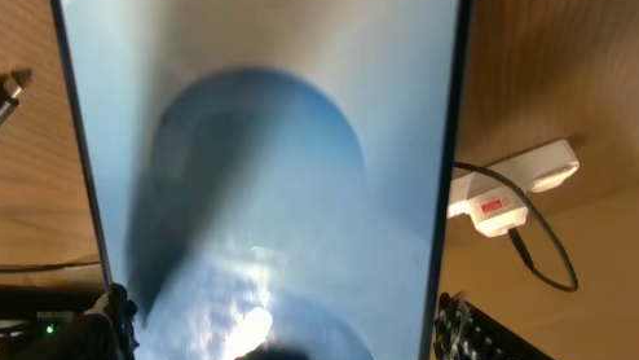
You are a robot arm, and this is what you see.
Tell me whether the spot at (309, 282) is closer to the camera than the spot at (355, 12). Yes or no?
no
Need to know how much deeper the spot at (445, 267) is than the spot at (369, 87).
73.8 cm
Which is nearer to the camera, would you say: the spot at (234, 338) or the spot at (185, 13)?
the spot at (185, 13)
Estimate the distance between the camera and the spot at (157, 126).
8.8 cm
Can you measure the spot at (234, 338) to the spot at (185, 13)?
7.5 cm
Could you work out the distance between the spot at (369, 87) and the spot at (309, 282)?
4.5 cm
